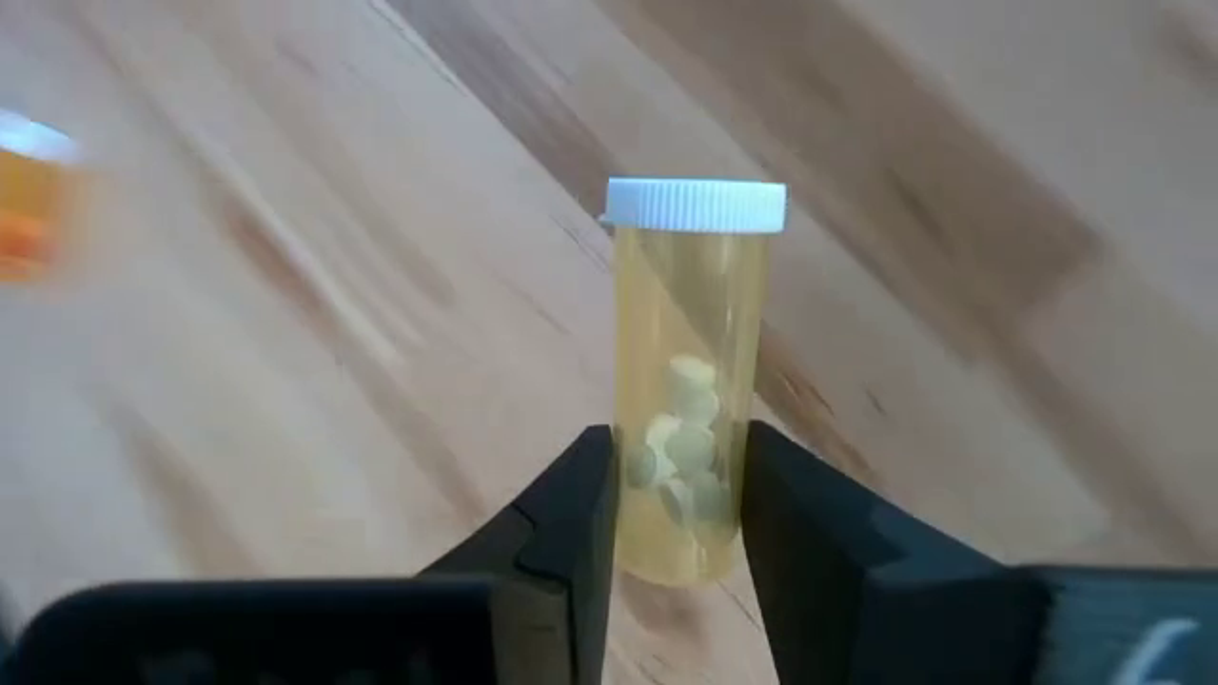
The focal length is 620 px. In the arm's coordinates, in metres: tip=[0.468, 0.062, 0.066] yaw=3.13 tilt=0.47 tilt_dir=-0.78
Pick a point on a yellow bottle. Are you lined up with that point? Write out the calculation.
Yellow bottle: at (689, 381)
Where the gripper would land: (680, 446)
Offset right in the picture ≈ 0.005 m
Offset up in the picture ≈ 0.013 m
Picture right, in the arm's axes = (cos(yaw), sin(yaw)) = (cos(3.13), sin(3.13)) = (-1.000, 0.012)
Picture up, in the arm's axes = (-sin(yaw), cos(yaw)) = (-0.012, -1.000)
Move = offset right * picture right + offset up * picture up = 0.005 * (-1.000, 0.012) + 0.013 * (-0.012, -1.000) = (-0.005, -0.013) m
Goal = tip + move = (0.468, 0.062) + (-0.005, -0.013) = (0.463, 0.049) m
Distance to move = sqrt((-0.005)^2 + (-0.013)^2) = 0.014 m
Lined up (within 0.02 m)? 0.014 < 0.02, so yes
